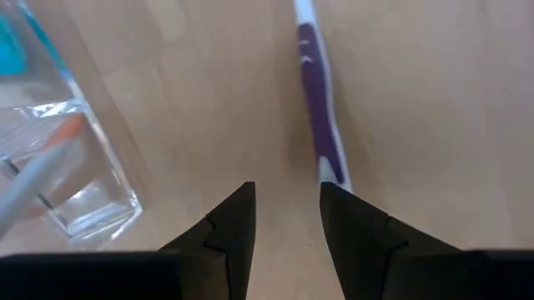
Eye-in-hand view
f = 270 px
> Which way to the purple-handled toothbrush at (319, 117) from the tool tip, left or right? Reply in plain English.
From the hand's current position, the purple-handled toothbrush at (319, 117) is to the right.
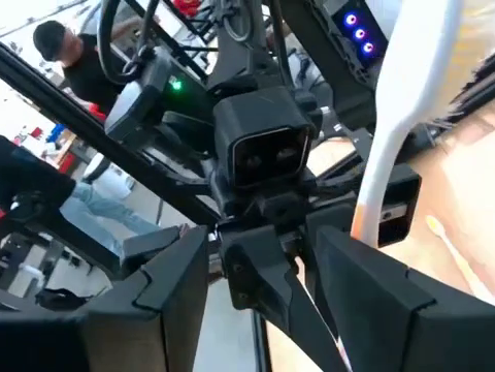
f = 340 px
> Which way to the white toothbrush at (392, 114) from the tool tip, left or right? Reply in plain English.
From the hand's current position, the white toothbrush at (392, 114) is to the right.
